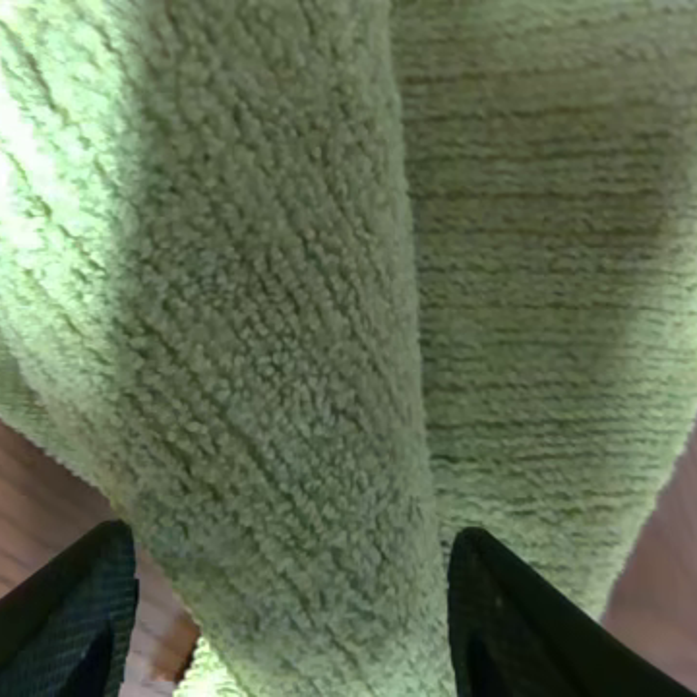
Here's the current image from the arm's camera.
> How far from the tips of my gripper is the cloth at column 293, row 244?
4.9 centimetres
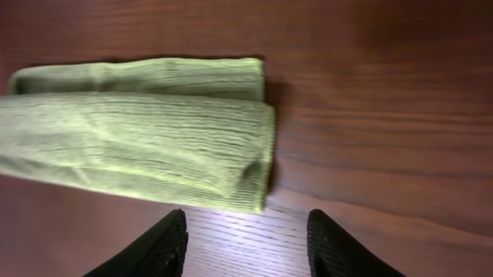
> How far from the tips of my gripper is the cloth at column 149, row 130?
12.7 centimetres
